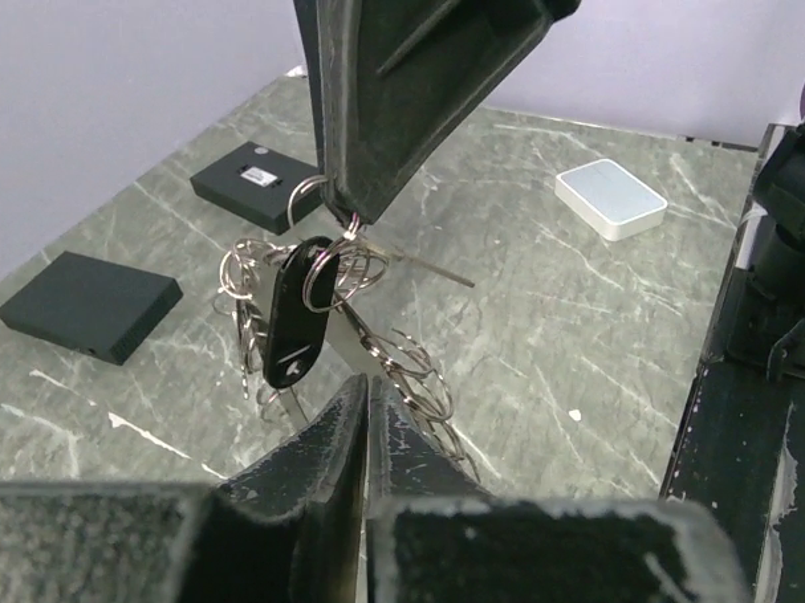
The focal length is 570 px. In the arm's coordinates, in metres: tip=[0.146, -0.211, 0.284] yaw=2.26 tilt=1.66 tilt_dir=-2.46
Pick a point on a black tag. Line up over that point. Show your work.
Black tag: pixel (297, 325)
Going straight down, the gripper lands: below the image
Error right in the image: about -0.019 m
Error up in the image: about 0.015 m
Image right, in the arm's axes = (cos(yaw), sin(yaw)) = (cos(2.26), sin(2.26)) = (-0.636, 0.772)
Image up, in the arm's axes = (-sin(yaw), cos(yaw)) = (-0.772, -0.636)
Move = error right * image right + error up * image up = -0.019 * (-0.636, 0.772) + 0.015 * (-0.772, -0.636) = (0.001, -0.024) m
Goal = tip + move = (0.146, -0.211) + (0.001, -0.024) = (0.147, -0.235) m
Distance to move = sqrt(0.001^2 + (-0.024)^2) = 0.024 m
Lined up before the move (within 0.02 m)? 0.024 >= 0.02, so no
